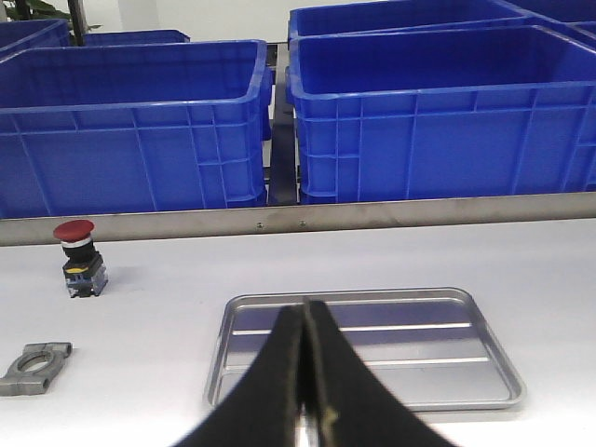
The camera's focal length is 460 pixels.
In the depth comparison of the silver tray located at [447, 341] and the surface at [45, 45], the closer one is the silver tray located at [447, 341].
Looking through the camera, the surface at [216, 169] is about 57.9 cm away.
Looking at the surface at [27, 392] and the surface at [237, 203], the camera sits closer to the surface at [27, 392].
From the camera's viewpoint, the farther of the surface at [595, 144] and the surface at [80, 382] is the surface at [595, 144].
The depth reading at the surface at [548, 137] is 55.8 cm.
